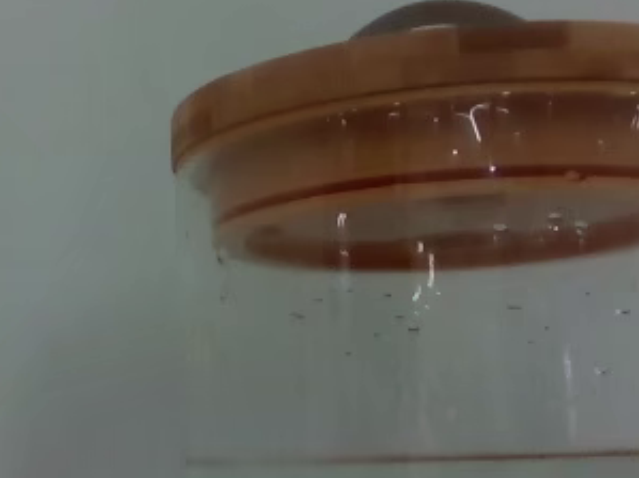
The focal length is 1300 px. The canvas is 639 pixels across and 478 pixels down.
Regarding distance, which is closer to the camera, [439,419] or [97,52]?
[439,419]

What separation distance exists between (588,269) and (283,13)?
0.643ft

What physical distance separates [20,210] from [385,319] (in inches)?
6.89

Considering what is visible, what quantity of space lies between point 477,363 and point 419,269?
0.026 metres

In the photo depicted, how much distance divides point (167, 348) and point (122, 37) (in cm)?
11.2

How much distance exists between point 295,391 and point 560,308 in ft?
0.217

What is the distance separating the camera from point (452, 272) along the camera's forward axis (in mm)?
313

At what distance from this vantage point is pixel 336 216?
302 millimetres

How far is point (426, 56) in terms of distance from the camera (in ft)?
0.929

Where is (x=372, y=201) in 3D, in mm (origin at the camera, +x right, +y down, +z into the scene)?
(12, -8, 293)

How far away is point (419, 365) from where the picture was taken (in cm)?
31.0

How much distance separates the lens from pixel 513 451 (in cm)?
30.8

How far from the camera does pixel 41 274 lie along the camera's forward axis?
0.435 m

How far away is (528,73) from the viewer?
283mm

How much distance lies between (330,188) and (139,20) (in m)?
0.190

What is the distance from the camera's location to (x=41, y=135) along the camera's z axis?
44.4cm

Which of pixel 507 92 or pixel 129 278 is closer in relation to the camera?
pixel 507 92

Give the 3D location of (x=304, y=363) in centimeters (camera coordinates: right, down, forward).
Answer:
(-0.4, 3.1, 32.4)

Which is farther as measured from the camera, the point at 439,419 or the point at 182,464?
the point at 182,464

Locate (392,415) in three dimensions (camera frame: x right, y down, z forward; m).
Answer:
(0.017, 0.041, 0.307)

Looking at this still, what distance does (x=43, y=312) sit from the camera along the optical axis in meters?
0.433
